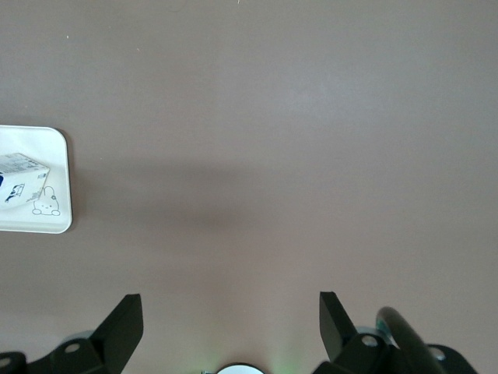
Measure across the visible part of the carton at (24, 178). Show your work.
Actual span ≈ 9.5 cm
Edge pixels: (24, 156), (24, 203)
Apparent span = 203 - 156 = 47 px
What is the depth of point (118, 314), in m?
0.127
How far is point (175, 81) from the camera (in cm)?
56.9
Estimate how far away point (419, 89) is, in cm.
55.3
